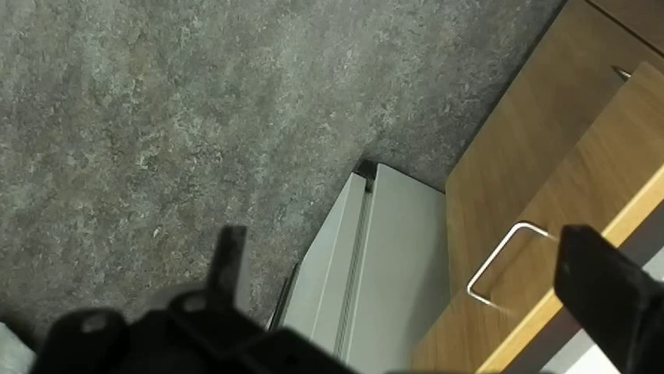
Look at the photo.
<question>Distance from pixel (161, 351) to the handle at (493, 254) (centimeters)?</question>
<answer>Roughly 56.5 centimeters.</answer>
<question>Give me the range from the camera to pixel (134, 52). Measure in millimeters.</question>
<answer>Roughly 1399 millimeters.</answer>
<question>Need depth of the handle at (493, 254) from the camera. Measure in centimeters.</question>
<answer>Roughly 63.5 centimeters.</answer>
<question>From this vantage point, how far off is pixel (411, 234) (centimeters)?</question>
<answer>Roughly 118.0 centimeters.</answer>
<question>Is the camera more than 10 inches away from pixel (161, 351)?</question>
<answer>No.</answer>
